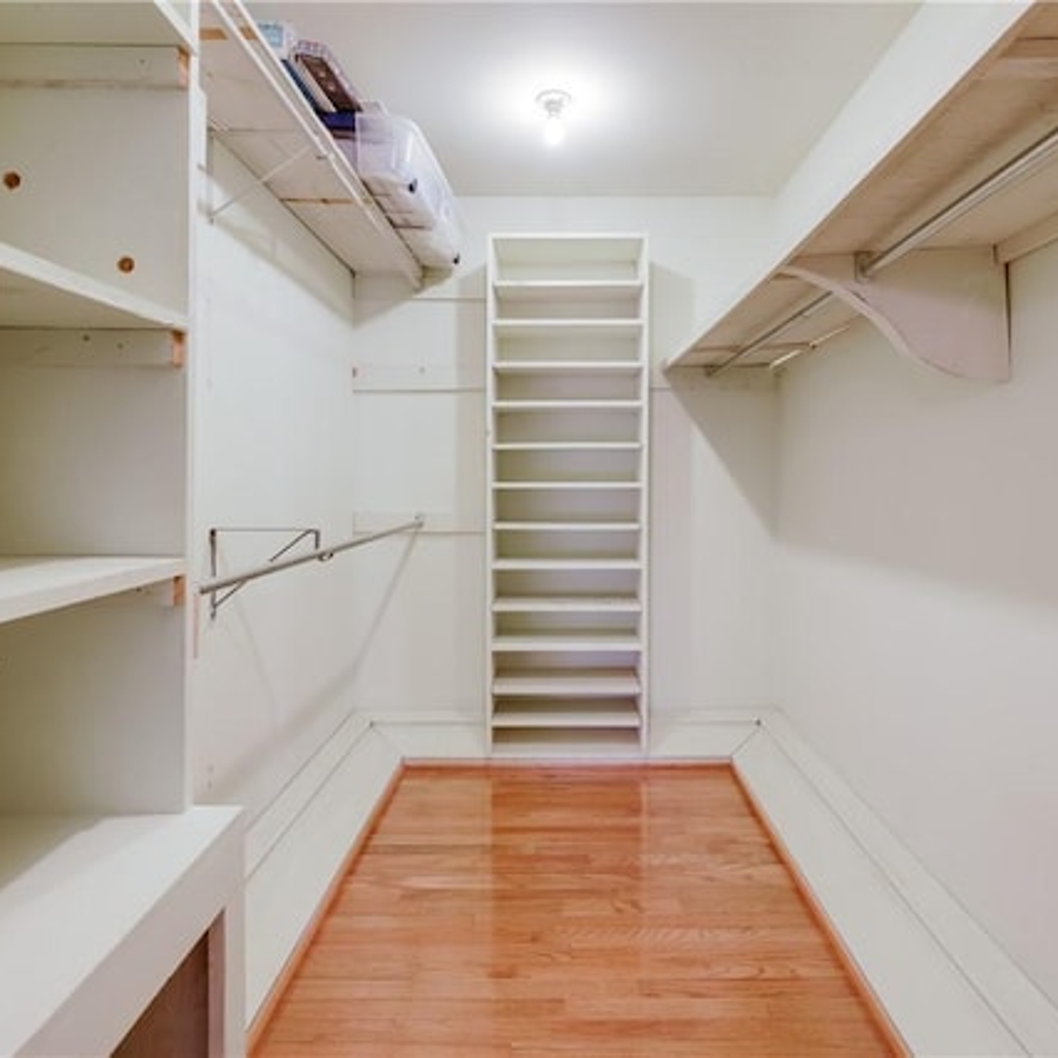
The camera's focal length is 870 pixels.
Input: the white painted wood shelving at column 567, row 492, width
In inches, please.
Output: 27.1 in
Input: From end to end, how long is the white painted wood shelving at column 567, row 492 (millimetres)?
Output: 2217 mm
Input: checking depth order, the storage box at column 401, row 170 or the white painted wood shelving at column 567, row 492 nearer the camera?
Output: the storage box
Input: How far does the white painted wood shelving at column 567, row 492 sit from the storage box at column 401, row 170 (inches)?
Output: 59.8 in
